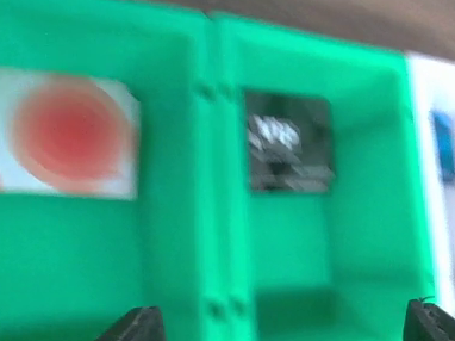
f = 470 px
Question: Someone behind the camera has a finger on the dark card near (287, 141). Should I tell them to slide it left or right to reach the red-and-white card near (27, 129)?
Answer: left

Question: If a divider is placed between the red-and-white card near (27, 129) and the dark card near (287, 141), on which side of it in the image does the red-and-white card near (27, 129) end up, left or right?
Answer: left

